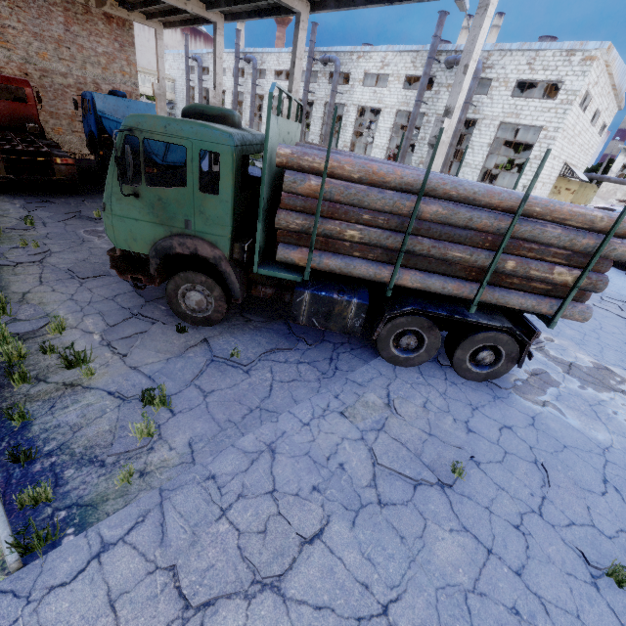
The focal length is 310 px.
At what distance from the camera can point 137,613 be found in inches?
109

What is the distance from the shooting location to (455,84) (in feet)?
28.3

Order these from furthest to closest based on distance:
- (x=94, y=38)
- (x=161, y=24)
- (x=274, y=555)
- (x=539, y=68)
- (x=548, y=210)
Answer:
(x=539, y=68) > (x=161, y=24) > (x=94, y=38) > (x=548, y=210) > (x=274, y=555)

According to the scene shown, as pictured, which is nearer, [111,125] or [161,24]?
[111,125]

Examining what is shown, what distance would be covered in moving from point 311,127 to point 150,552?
39.4m

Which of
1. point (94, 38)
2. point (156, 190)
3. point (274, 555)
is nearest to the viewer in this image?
point (274, 555)

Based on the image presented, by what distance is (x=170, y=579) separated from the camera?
9.86 feet

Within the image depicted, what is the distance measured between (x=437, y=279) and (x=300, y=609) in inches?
187

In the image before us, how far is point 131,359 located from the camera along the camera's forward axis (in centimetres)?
542

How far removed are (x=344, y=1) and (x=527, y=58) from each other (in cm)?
1796

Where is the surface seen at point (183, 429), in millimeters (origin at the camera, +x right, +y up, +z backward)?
(-1828, -1648, -4414)

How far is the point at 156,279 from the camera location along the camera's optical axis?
6.03 m

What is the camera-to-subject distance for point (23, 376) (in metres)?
4.63

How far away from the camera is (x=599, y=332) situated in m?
10.1

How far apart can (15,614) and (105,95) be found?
19726 mm

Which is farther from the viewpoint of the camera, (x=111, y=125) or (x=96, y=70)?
(x=96, y=70)

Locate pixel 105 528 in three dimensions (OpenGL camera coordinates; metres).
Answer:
(-2.17, -2.25, -3.26)

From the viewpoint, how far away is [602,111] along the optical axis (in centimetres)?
2634

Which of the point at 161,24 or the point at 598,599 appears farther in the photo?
the point at 161,24

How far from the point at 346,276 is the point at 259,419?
10.0 feet

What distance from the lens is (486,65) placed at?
22594 millimetres

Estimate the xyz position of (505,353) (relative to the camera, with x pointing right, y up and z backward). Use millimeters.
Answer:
(3795, -801, -6180)

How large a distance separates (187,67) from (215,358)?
5876 cm
